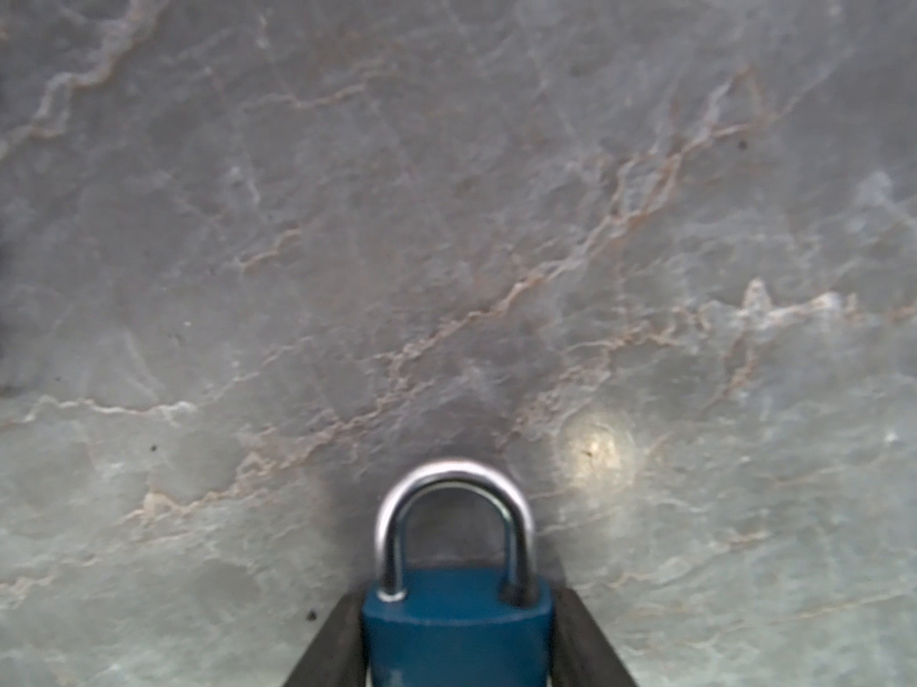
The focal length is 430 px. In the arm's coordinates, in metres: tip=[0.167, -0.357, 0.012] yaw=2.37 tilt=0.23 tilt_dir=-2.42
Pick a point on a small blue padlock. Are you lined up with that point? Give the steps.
Small blue padlock: at (456, 625)
Spot straight below the gripper: (446, 622)
Gap right in the picture ≈ 0.002 m
Gap up in the picture ≈ 0.009 m
Picture right, in the arm's axes = (cos(yaw), sin(yaw)) = (cos(2.37), sin(2.37)) = (-0.717, 0.697)
Picture up, in the arm's axes = (-sin(yaw), cos(yaw)) = (-0.697, -0.717)
Move = gap right * picture right + gap up * picture up = 0.002 * (-0.717, 0.697) + 0.009 * (-0.697, -0.717) = (-0.008, -0.005) m
Goal = tip + move = (0.167, -0.357) + (-0.008, -0.005) = (0.159, -0.362) m
Length of the move = sqrt((-0.008)^2 + (-0.005)^2) = 0.009 m
Lined up (within 0.02 m)? 0.009 < 0.02, so yes
